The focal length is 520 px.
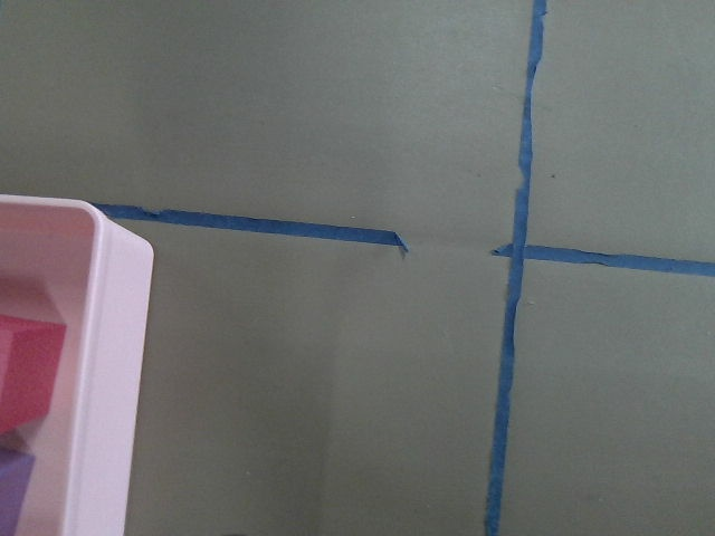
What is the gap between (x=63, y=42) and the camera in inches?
14.87

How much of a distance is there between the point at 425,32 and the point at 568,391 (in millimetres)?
285

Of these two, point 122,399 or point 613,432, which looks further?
point 613,432

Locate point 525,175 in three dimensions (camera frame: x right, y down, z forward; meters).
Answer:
(0.123, -0.067, 0.382)

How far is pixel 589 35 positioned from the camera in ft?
1.280

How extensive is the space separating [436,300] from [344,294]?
0.219ft

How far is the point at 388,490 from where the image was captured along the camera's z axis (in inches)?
14.43

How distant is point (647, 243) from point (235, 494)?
1.146 ft

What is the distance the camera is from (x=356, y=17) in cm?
38.5

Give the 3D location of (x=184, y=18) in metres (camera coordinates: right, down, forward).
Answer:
(-0.129, -0.184, 0.382)

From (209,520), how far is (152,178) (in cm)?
24.7

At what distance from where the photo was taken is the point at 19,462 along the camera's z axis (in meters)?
0.344

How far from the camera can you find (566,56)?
389 millimetres

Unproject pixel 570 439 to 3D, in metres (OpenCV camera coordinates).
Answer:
(0.152, 0.125, 0.372)

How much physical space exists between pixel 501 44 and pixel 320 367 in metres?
0.275

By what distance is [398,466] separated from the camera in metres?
0.368

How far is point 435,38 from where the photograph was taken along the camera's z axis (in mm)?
386

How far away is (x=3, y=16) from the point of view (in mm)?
377

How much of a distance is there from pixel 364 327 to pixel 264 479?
128 mm

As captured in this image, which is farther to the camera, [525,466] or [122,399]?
[525,466]
